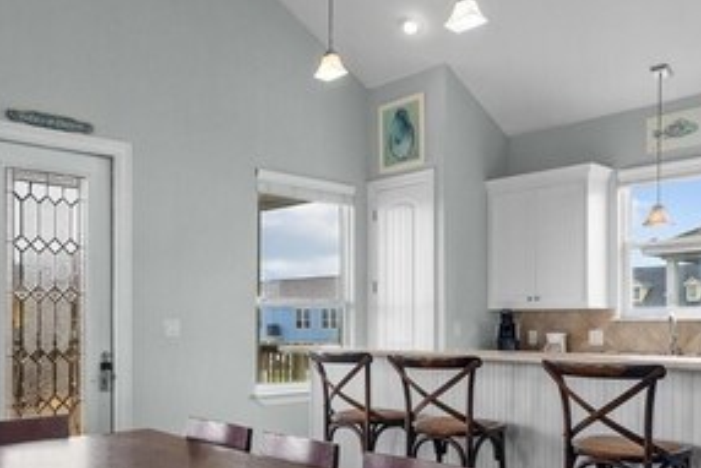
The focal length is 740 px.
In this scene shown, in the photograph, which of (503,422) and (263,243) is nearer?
(503,422)

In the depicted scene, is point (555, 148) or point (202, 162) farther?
point (555, 148)

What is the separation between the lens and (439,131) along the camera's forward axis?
580cm

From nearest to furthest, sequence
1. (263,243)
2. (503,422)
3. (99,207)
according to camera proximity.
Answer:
1. (503,422)
2. (99,207)
3. (263,243)

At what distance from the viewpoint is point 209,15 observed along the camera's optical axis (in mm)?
5397

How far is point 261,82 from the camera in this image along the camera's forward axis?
5.63 metres

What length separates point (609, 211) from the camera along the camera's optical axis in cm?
582

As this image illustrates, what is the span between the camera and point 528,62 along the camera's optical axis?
5.64m

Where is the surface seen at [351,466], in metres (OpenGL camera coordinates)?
(0.00, -1.39, -4.27)

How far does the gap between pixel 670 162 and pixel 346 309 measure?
8.77 feet

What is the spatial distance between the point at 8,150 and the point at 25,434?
6.78 ft

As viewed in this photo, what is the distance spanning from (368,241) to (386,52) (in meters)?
1.50

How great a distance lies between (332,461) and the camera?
94.9 inches

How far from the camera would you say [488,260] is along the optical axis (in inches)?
241

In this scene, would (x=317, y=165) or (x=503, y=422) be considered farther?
(x=317, y=165)

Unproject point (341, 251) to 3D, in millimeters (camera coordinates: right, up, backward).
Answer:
(-78, -161, -6108)

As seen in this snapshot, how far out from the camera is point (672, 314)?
538cm

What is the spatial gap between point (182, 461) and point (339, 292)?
3.71 metres

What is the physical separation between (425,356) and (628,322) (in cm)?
283

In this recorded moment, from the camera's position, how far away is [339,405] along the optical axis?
4553 millimetres

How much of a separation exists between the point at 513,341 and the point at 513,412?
8.26 feet

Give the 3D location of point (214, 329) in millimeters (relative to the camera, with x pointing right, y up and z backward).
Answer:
(-970, -691, -5169)

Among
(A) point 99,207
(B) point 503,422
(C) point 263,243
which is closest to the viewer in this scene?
(B) point 503,422
